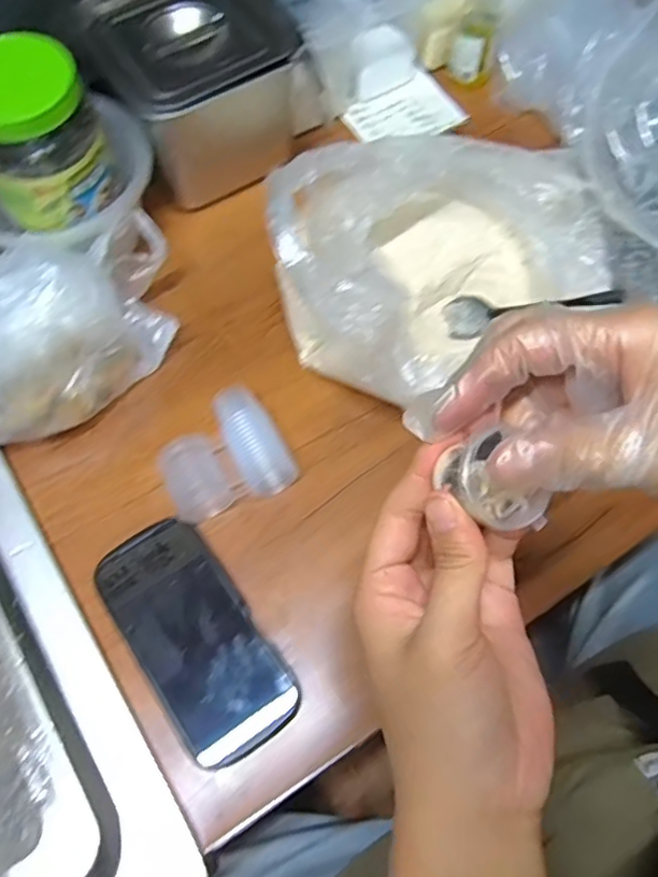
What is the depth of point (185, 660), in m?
0.43
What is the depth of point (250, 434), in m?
0.47
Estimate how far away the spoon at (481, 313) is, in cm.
49.2
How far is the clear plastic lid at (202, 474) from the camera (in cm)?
46.8
